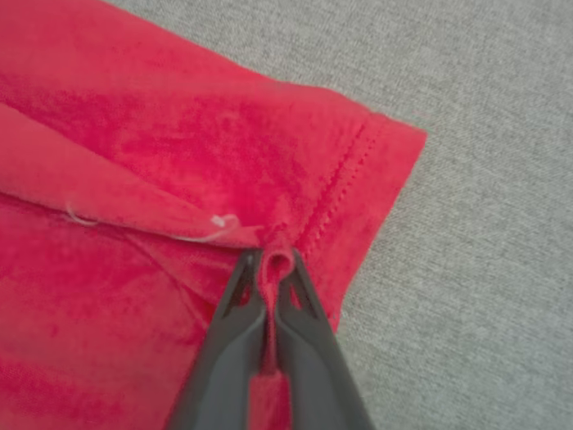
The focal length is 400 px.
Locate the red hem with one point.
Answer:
[275, 258]

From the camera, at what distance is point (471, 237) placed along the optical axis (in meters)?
0.137

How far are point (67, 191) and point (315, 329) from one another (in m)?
0.083

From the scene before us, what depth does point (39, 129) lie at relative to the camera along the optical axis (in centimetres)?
11.9

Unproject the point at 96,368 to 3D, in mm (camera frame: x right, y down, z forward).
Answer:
(-56, 45, 114)

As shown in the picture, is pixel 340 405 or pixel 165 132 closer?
pixel 340 405

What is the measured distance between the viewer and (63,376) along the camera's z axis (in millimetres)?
113

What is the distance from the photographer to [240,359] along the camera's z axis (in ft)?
0.235

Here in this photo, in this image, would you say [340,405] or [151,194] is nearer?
[340,405]

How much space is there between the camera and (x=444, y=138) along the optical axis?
0.475 feet

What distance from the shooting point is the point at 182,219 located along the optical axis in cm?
11.6

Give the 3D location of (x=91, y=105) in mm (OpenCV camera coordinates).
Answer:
(-62, -35, 123)

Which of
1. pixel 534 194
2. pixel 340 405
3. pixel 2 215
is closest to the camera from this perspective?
pixel 340 405

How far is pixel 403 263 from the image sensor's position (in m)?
0.132

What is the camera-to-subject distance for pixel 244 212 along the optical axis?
11.9 cm

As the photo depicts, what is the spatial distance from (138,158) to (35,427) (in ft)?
0.284

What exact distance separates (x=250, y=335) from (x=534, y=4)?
175 mm

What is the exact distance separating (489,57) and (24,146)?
16.4 cm
